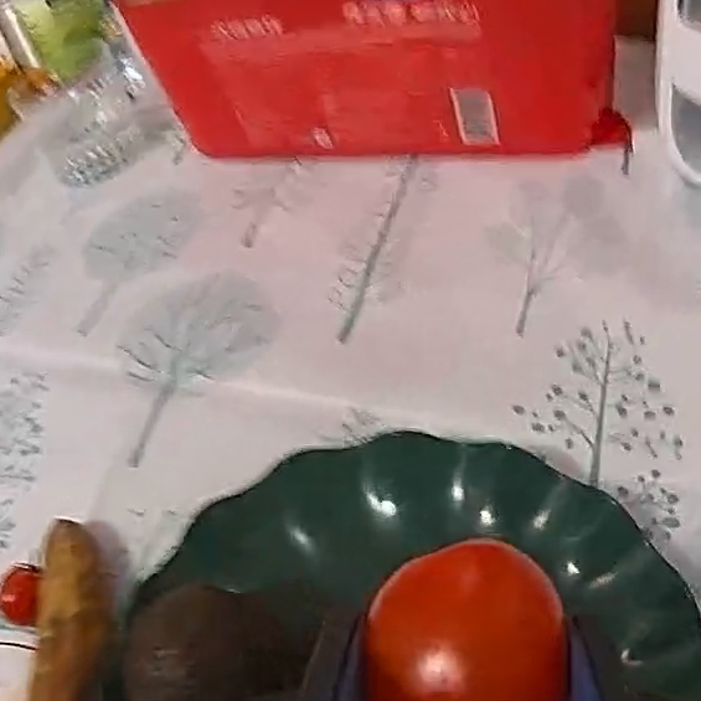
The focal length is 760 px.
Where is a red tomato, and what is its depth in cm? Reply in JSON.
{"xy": [464, 655], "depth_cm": 10.4}
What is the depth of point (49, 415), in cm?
38.5
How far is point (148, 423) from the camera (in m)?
0.373
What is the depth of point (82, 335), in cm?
41.3
